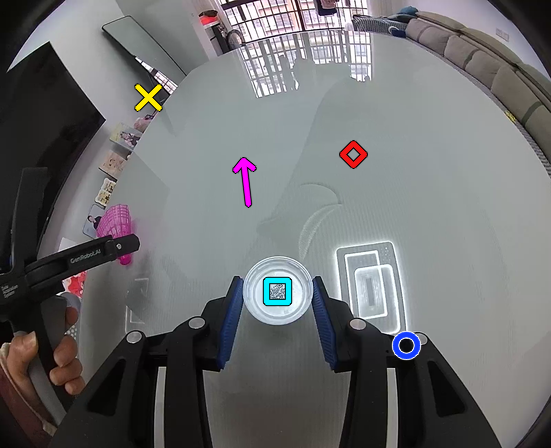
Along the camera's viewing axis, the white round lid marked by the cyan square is 4.4 inches out.
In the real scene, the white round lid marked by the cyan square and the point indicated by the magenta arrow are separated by 6.5 inches, point to point.
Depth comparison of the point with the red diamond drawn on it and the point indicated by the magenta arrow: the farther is the point indicated by the magenta arrow.
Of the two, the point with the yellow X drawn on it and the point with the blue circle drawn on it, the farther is the point with the yellow X drawn on it.
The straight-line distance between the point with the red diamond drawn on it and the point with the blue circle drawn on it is 7.2 inches.
